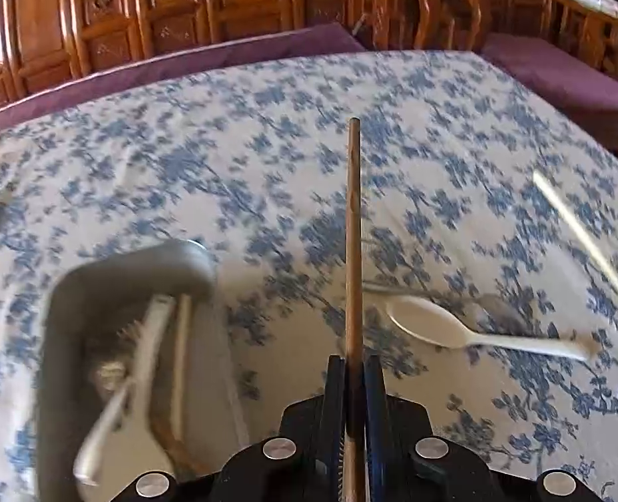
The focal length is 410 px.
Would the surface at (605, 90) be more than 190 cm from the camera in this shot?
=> No
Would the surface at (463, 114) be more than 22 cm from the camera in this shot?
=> Yes
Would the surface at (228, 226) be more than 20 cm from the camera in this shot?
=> Yes
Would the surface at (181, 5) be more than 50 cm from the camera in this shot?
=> Yes
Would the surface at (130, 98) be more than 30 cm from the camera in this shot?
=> Yes
